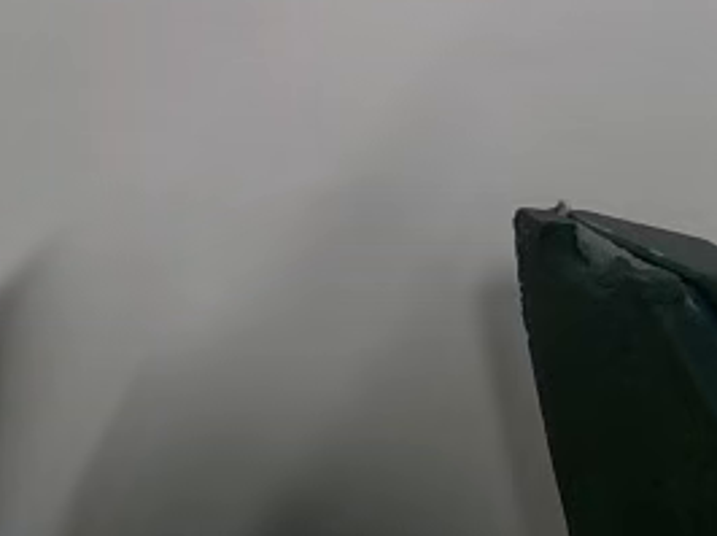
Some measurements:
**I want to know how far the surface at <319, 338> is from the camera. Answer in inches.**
5.0 inches

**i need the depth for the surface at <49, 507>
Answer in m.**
0.111 metres

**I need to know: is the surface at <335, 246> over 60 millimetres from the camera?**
yes

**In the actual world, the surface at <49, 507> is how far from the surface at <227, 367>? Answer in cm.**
2.5 centimetres

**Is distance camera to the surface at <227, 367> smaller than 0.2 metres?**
yes

